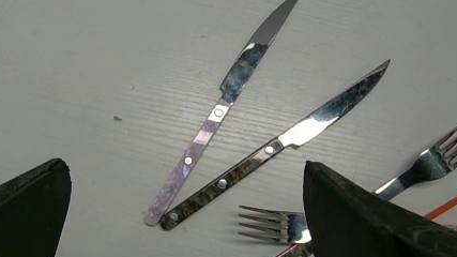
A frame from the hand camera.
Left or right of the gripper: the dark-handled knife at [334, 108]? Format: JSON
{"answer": "right"}
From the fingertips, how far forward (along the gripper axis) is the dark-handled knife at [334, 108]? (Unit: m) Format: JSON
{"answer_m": 0.149}
